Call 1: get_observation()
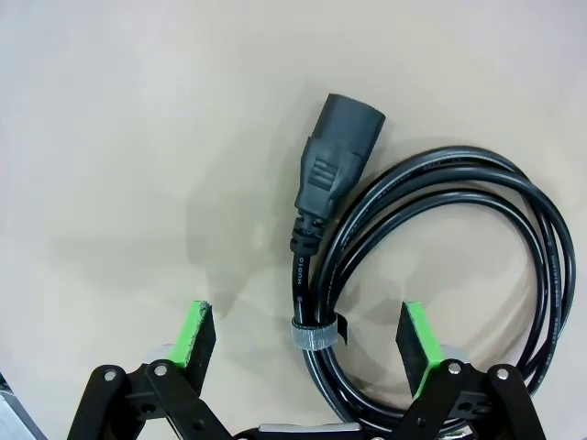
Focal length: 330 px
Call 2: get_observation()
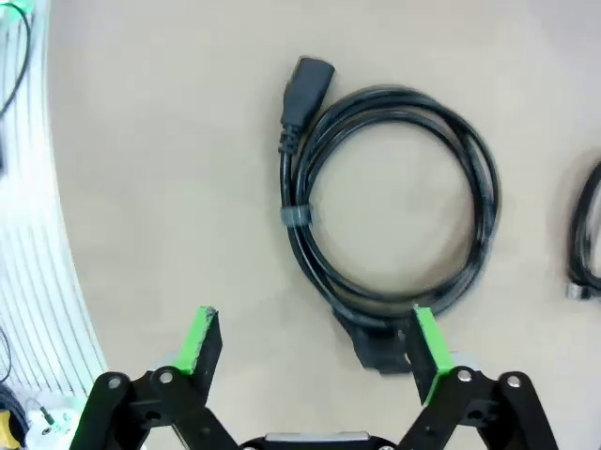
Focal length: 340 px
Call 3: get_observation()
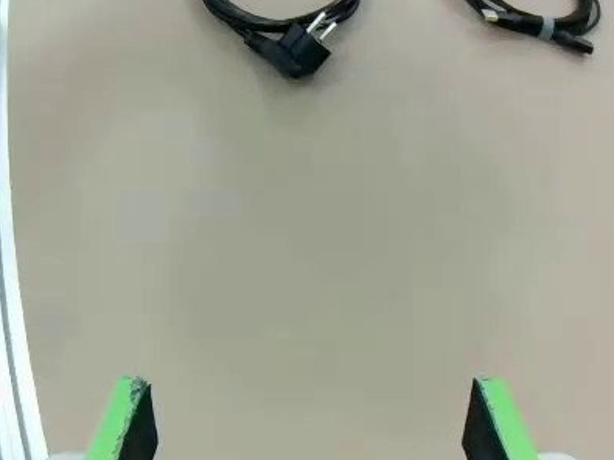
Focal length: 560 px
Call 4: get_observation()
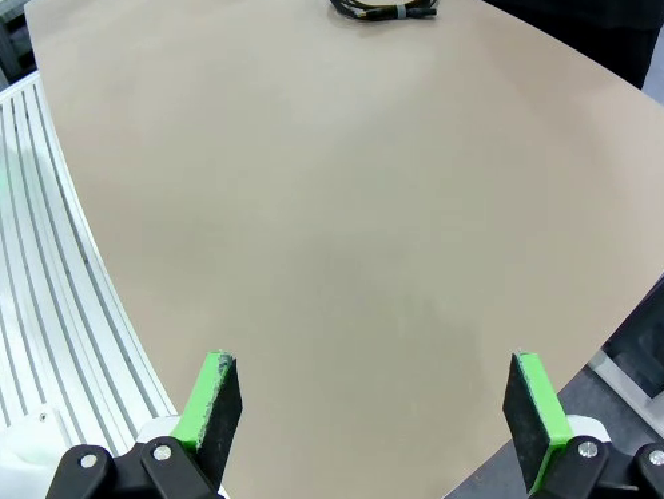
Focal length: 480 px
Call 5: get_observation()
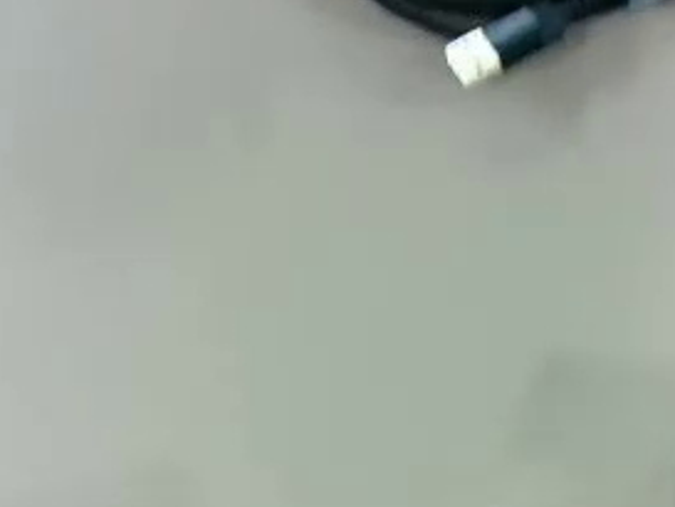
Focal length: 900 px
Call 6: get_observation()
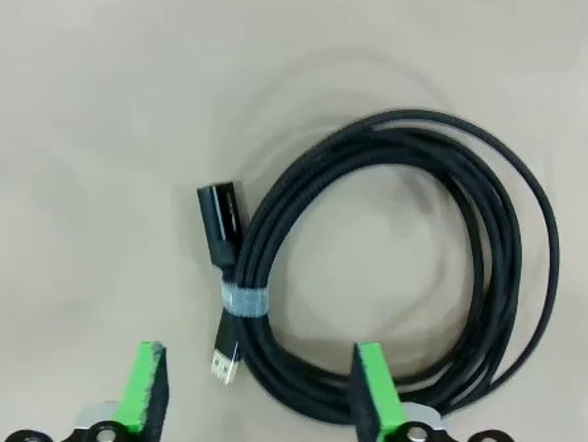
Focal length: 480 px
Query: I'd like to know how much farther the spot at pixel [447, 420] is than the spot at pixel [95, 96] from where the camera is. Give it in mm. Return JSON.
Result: {"estimate_mm": 47}
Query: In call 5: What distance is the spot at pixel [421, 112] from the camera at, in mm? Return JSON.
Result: {"estimate_mm": 273}
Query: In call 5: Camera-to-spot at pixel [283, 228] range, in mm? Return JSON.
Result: {"estimate_mm": 277}
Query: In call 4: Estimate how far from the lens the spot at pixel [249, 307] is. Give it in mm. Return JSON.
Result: {"estimate_mm": 354}
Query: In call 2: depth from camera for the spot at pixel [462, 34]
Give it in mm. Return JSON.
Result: {"estimate_mm": 191}
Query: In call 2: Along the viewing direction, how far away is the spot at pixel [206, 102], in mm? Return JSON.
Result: {"estimate_mm": 203}
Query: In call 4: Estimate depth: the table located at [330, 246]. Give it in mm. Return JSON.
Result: {"estimate_mm": 380}
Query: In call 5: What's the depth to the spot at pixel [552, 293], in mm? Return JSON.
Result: {"estimate_mm": 265}
